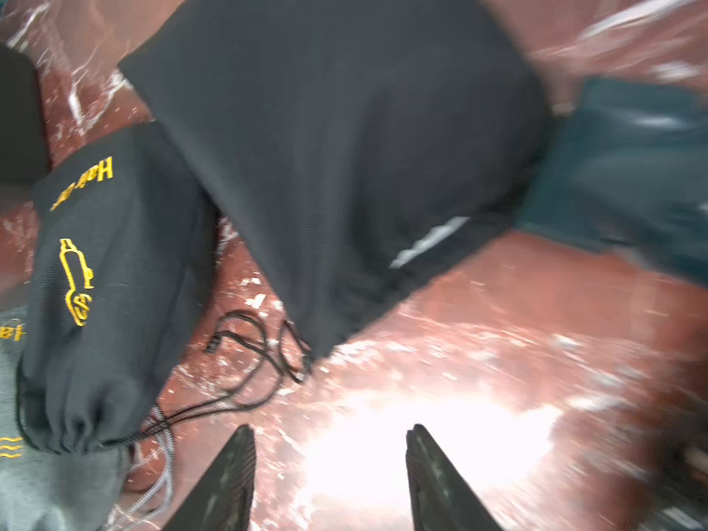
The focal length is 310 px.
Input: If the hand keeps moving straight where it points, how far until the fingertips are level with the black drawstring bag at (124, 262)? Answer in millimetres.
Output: 106 millimetres
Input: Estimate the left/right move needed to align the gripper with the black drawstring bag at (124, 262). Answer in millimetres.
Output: 126 millimetres left
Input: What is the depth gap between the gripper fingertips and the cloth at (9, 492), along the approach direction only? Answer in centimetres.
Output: 6.3 centimetres
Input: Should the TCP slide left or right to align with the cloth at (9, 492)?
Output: left
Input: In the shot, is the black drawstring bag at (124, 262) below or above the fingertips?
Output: above
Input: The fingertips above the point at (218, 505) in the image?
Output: yes
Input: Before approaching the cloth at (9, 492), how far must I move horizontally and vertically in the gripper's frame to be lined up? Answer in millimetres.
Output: 227 millimetres left; 144 millimetres down
